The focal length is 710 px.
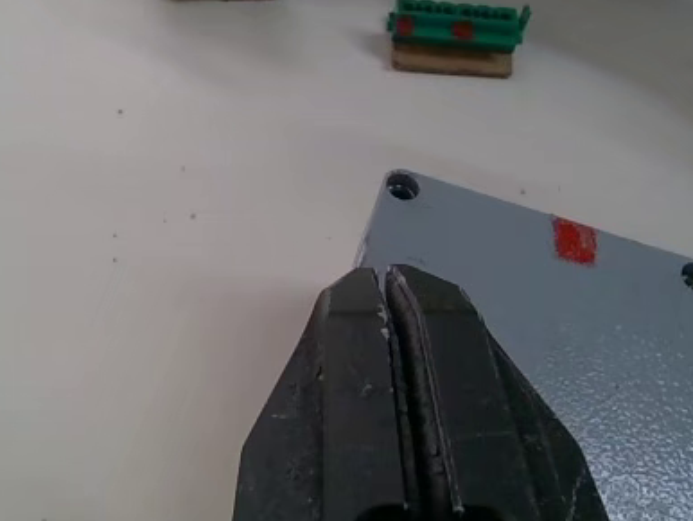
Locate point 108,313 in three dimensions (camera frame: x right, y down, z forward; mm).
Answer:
(-66, 15, 194)

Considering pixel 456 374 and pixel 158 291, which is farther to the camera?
pixel 158 291

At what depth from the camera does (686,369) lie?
0.477ft

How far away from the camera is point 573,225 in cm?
15.9

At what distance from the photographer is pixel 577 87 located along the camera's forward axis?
0.861 feet

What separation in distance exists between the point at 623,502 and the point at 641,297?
44 mm

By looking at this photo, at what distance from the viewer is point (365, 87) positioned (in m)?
0.248

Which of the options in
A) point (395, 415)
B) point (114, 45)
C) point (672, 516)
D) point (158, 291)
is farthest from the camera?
point (114, 45)

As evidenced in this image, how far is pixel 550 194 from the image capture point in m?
0.236

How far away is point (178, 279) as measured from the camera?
0.201m

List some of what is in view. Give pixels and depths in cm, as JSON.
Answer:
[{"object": "small square grey plastic box", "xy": [582, 347], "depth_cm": 14.5}]

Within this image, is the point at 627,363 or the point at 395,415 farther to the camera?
the point at 627,363

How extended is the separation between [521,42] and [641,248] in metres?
0.123

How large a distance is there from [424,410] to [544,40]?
0.777 ft

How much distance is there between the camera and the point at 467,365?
0.235ft

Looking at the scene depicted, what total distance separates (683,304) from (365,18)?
163 millimetres

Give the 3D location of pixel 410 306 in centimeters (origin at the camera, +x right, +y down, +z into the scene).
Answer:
(0.7, 0.5, 8.1)

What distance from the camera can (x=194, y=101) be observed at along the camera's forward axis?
0.235 metres
